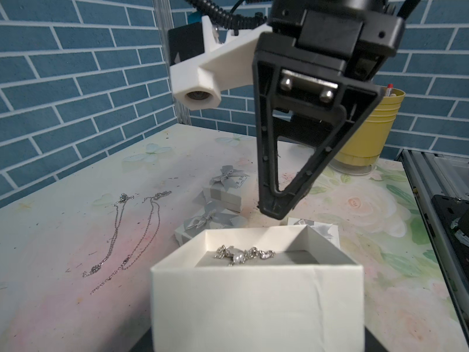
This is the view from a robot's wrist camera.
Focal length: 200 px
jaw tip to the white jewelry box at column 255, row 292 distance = 4.7 cm.
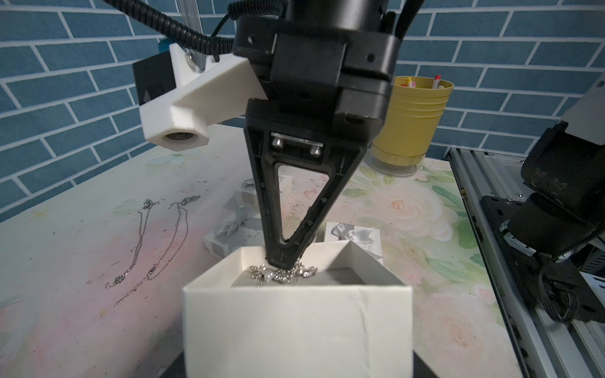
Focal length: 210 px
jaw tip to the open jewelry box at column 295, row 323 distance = 4.5 cm.
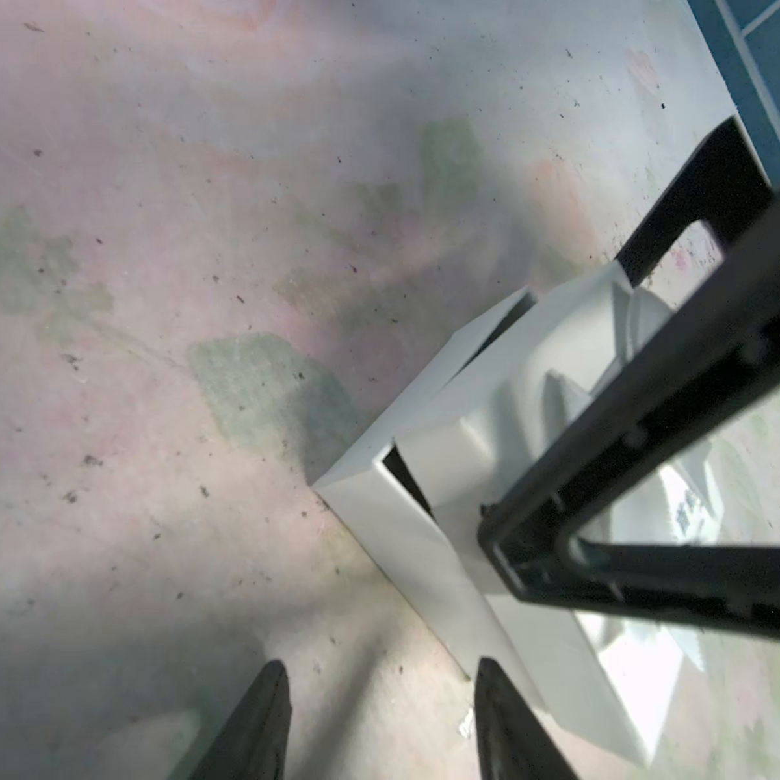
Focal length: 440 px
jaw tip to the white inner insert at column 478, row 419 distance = 5.5 cm.
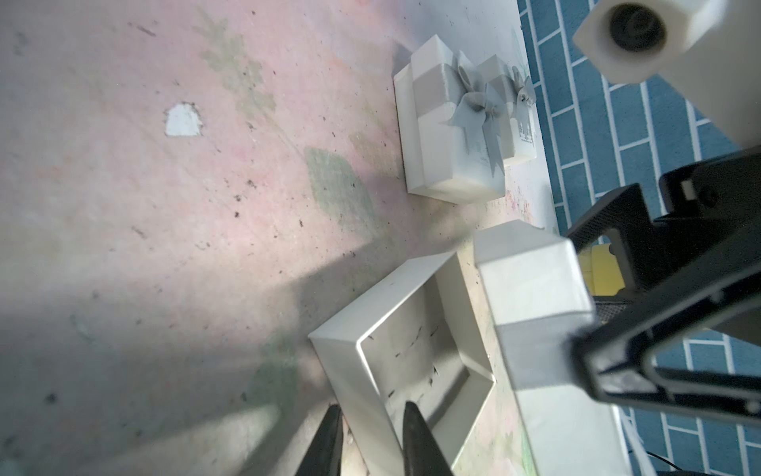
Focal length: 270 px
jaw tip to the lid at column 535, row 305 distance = 6.2 cm.
